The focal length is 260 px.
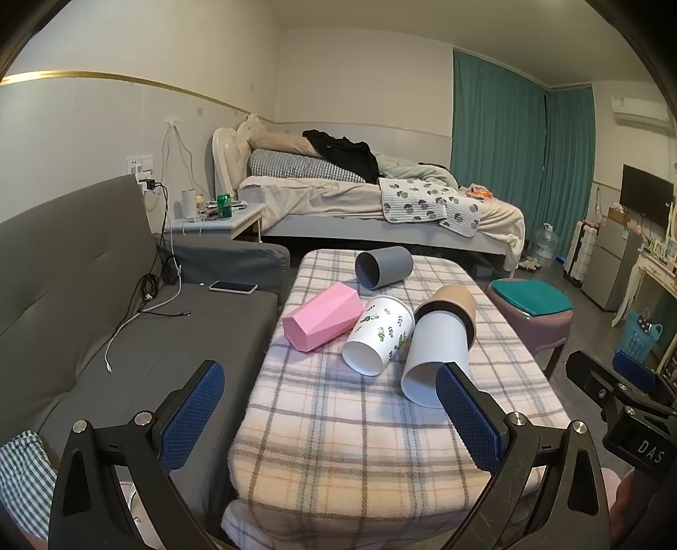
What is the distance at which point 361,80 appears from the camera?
7.351 feet

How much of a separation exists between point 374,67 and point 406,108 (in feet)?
2.067

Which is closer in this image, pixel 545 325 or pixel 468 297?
pixel 468 297

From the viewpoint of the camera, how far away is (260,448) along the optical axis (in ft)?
0.660

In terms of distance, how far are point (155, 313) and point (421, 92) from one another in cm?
325.9

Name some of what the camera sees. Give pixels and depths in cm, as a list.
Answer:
- brown cup [454, 304]: 28.8 cm
- plaid-covered table [339, 457]: 19.9 cm

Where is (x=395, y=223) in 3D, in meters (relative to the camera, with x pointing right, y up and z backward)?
(0.393, 0.393, -1.486)

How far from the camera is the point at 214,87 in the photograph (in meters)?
1.174

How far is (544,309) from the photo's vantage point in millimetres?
519

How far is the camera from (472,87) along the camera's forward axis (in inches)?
83.52

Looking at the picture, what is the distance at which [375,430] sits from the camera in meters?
0.226

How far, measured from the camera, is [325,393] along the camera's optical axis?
0.268 m

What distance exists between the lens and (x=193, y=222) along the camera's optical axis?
1.058 metres

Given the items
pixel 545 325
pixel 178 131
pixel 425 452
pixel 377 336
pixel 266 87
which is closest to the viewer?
pixel 425 452

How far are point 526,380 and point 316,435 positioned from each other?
28.6cm

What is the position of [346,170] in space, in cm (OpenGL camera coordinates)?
(11.1, 77.4, -157.3)

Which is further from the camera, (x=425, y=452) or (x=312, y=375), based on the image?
(x=312, y=375)

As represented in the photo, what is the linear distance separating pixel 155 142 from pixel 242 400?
1125 millimetres
